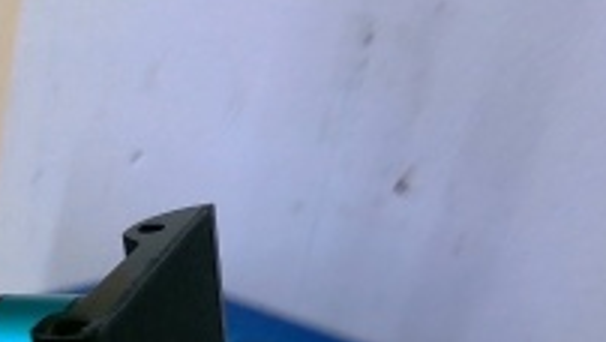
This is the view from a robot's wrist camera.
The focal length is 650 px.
(1) How far away from the viewer does the spot at pixel <562, 55> sit?
(A) 480 millimeters
(B) 297 millimeters
Solution: (B)
(2) Distance from camera: which is greater, the spot at pixel <52, 205> or the spot at pixel <370, 301>?
(A) the spot at pixel <370, 301>
(B) the spot at pixel <52, 205>
Solution: (B)
(3) Does the spot at pixel <514, 64> fall at a range of less than 400 millimeters from the camera?
(A) No
(B) Yes
Solution: (B)
(4) Roughly how far is the spot at pixel <562, 55> from the spot at pixel <514, 64> in the actual scene?
Solution: 23 millimeters.
(5) What's the depth to the spot at pixel <577, 46>?
(A) 141 millimeters
(B) 67 millimeters
(C) 295 millimeters
(D) 32 millimeters
Solution: (C)
(6) Depth reading at the spot at pixel <526, 184>?
(A) 160 millimeters
(B) 305 millimeters
Solution: (B)
